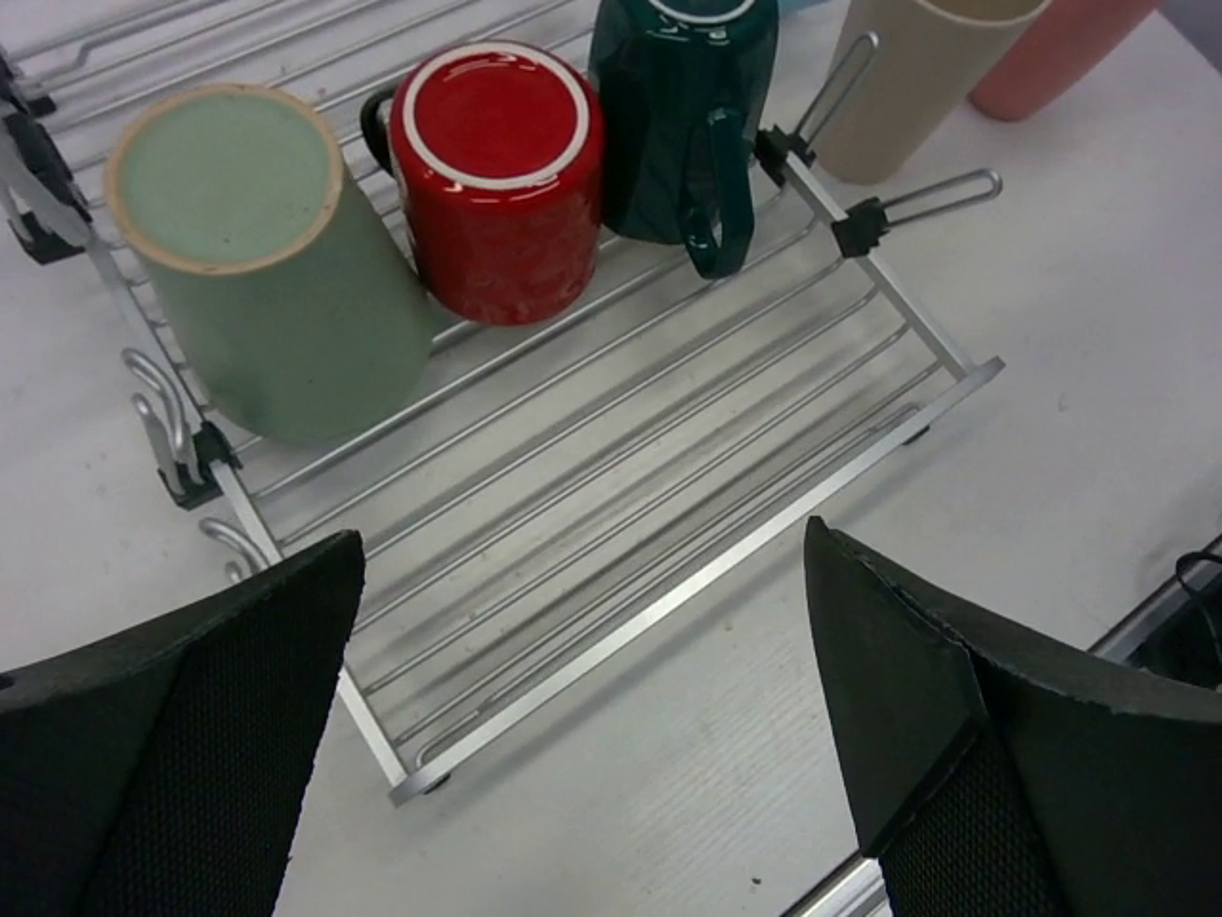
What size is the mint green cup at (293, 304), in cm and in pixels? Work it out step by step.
True span ≈ 13.5 cm
Edge pixels: (173, 97), (365, 427)
Span in the image = √((365 - 173)² + (427 - 97)²) = 382 px
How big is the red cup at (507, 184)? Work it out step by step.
True span ≈ 11.1 cm
Edge pixels: (453, 50), (559, 310)
Span in the image = √((559 - 453)² + (310 - 50)²) = 281 px
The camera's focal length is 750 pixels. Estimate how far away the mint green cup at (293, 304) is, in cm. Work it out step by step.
Distance from the camera = focal length × true span / span in the image = 750 × 13.5 / 382 = 26.5 cm
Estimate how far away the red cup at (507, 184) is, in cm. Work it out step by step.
Distance from the camera = focal length × true span / span in the image = 750 × 11.1 / 281 = 29.6 cm
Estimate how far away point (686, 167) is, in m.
0.315
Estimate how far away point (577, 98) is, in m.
0.285
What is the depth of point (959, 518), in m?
0.395
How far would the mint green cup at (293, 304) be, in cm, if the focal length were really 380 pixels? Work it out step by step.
Distance from the camera = focal length × true span / span in the image = 380 × 13.5 / 382 = 13.4 cm
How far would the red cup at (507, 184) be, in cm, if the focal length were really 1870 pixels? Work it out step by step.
Distance from the camera = focal length × true span / span in the image = 1870 × 11.1 / 281 = 73.9 cm
